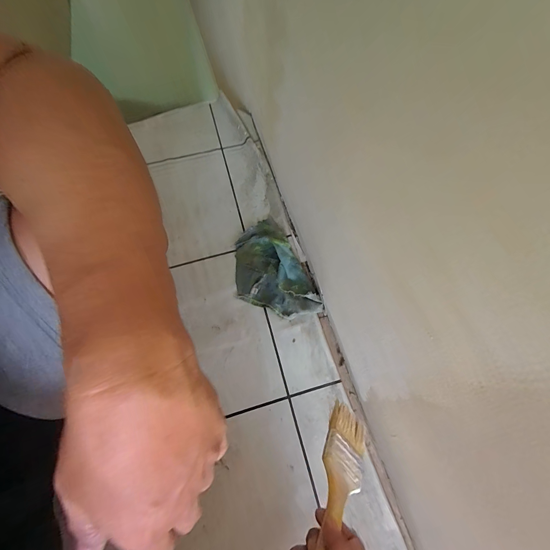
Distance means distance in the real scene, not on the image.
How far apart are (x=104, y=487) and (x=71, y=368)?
5.8 centimetres

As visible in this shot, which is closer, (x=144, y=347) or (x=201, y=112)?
(x=144, y=347)

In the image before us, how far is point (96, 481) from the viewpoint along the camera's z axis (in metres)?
0.13

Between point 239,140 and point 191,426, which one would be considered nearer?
point 191,426

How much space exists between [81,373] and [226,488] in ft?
1.53

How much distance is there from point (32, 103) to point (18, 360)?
0.631 ft

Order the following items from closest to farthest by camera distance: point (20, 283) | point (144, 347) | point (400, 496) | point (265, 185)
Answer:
point (144, 347), point (20, 283), point (400, 496), point (265, 185)

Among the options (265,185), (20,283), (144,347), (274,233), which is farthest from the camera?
(265,185)

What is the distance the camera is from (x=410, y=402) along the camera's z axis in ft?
1.09

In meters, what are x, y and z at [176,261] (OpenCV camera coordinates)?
(-0.223, -0.032, 0.641)

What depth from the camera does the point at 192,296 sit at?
1.956 feet

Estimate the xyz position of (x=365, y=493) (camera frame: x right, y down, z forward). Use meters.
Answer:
(0.149, 0.359, 0.463)

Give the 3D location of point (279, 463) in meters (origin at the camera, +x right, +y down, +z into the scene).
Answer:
(0.008, 0.319, 0.476)

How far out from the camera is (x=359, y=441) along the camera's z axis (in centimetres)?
36.6

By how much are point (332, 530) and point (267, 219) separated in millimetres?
545

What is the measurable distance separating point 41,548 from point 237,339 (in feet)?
1.16

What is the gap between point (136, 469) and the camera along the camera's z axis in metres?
0.13

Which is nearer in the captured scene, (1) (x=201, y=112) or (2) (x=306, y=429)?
(2) (x=306, y=429)

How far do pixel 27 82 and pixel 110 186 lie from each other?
84 millimetres

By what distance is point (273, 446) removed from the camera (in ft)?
1.60

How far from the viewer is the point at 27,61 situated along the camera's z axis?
158 mm

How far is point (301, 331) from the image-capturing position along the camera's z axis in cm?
56.6

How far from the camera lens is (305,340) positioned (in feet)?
1.84
